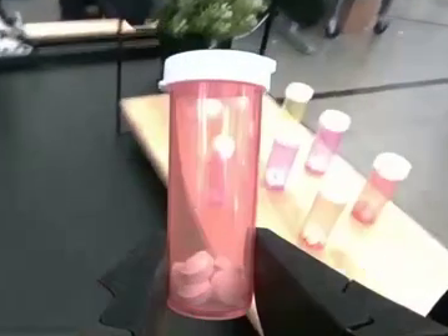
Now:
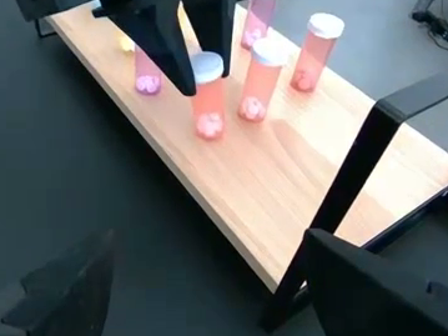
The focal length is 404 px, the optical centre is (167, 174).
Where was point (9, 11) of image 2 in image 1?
[94, 109]
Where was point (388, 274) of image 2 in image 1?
on the gripper
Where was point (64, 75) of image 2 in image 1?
[136, 174]
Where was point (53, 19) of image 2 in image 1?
[134, 124]
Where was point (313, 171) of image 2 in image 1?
hidden
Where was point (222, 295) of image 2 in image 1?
out of view
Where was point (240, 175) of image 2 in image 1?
hidden
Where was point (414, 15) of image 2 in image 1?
out of view
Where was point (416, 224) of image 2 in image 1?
out of view
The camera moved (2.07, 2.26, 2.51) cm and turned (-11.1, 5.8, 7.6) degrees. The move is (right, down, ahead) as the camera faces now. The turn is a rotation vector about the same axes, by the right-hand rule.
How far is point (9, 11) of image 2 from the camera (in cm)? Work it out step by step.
Same point in image 1: (94, 109)
Lens distortion: small
Corrected for the turn = (94, 109) rotated by (11.1, -5.8, -7.6) degrees = (32, 37)
Shift in y = 37 - 11 = 26 px
Pixels from centre = 37 - 174 = -137 px
Depth = (focal length · move down - pixels from centre · move ahead) / shift = (404 · 2.26 - (-137) · 2.51) / 26 = (913.04 - (-343.87)) / 26 = 1256.91 / 26 = 48.3 cm
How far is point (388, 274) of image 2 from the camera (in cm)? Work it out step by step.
Same point in image 1: it moves with the camera, so can't triangulate
Depth by eye ≈ 7.6 cm
